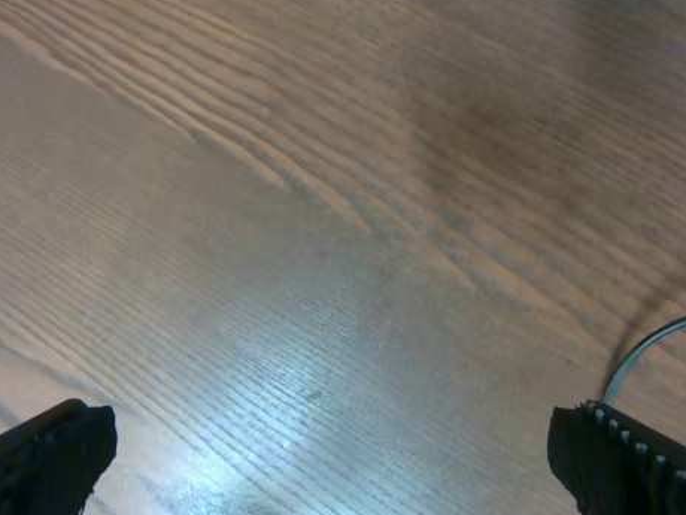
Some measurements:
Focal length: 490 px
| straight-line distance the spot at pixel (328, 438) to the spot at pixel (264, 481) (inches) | 2.0 |
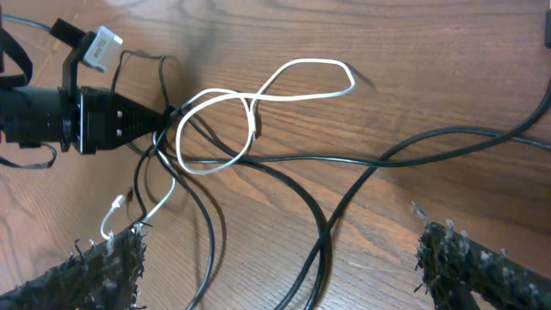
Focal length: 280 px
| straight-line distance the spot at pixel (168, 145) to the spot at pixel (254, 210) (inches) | 6.4 |
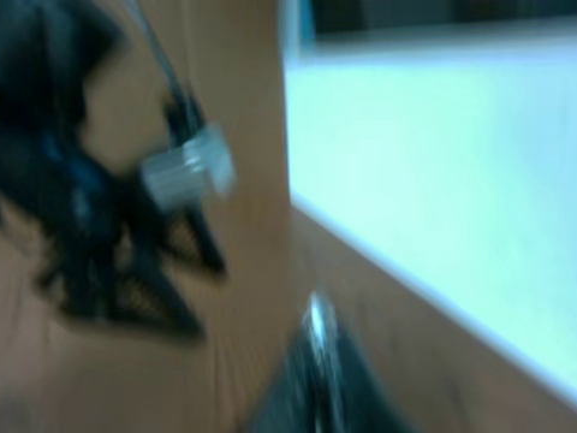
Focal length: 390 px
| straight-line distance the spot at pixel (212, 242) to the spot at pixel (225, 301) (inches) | 13.3 |
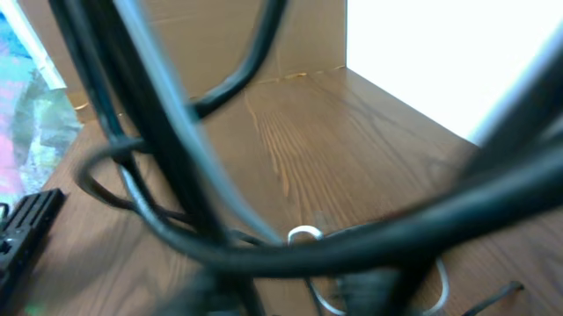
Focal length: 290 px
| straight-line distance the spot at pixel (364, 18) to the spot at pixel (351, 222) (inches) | 23.2 |
